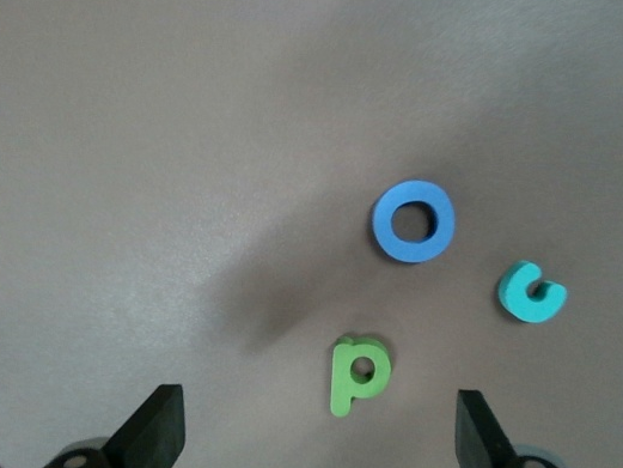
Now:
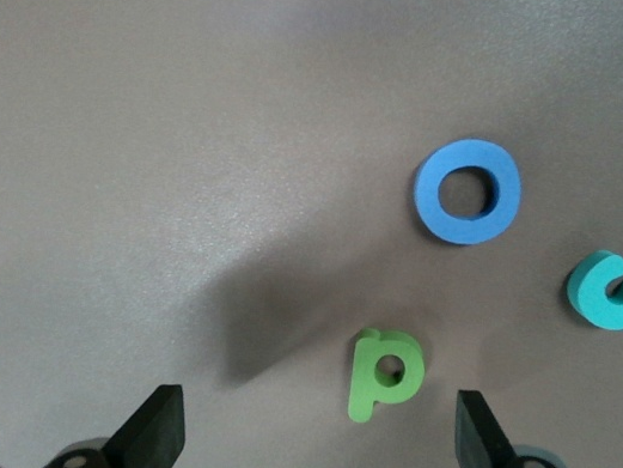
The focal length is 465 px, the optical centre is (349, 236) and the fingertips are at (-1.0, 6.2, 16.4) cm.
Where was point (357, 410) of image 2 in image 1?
[338, 406]
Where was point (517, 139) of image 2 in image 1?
[448, 178]
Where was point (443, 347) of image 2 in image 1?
[404, 348]
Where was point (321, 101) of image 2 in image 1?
[294, 156]
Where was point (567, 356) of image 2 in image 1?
[503, 347]
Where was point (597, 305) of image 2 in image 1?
[521, 304]
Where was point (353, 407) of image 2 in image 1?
[334, 403]
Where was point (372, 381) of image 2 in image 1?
[349, 380]
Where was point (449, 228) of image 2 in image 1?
[402, 250]
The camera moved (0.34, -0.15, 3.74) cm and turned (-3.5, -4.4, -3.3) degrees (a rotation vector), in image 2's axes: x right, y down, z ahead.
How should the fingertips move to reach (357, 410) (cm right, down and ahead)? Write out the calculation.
In image 1: (338, 406)
Lens distortion: small
Corrected for the turn = (338, 406) rotated by (3.5, 4.4, 3.3) degrees = (365, 375)
Shift in y = 375 - 410 = -35 px
Pixels from centre = 375 - 236 = 139 px
Depth = (focal length * move down - pixels from centre * move ahead) / shift = (465 * (-0.15) - 139 * 3.74) / (-35) = (-69.75 - 519.86) / (-35) = -589.61 / (-35) = 16.8 cm
Right of the camera = (x - centre x) * depth / focal length = (357 - 349) * 16.8 / 465 = 0.3 cm
Down from the camera = (y - centre y) * depth / focal length = (410 - 236) * 16.8 / 465 = 6.3 cm
Offset = (right, down, depth) - fingertips = (0.3, 6.3, 16.8) - (-1.0, 6.2, 16.4) = (1.3, 0.1, 0.4) cm
Between the fingers? yes
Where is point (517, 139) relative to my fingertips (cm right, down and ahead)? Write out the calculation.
In image 1: (448, 178)
Lens distortion: small
Corrected for the turn = (448, 178) rotated by (3.5, 4.4, 3.3) degrees = (491, 154)
Shift in x = 491 - 517 = -26 px
Pixels from centre = 491 - 349 = 142 px
Depth = (focal length * move right - pixels from centre * move ahead) / shift = (465 * 0.34 - 142 * 3.74) / (-26) = (158.1 - 531.08) / (-26) = -372.98 / (-26) = 14.3 cm
Right of the camera = (x - centre x) * depth / focal length = (517 - 349) * 14.3 / 465 = 5.2 cm
Down from the camera = (y - centre y) * depth / focal length = (139 - 236) * 14.3 / 465 = -3.0 cm
Offset = (right, down, depth) - fingertips = (5.2, -3.0, 14.3) - (-1.0, 6.2, 16.4) = (6.2, -9.2, -2.1) cm
Between the fingers? no
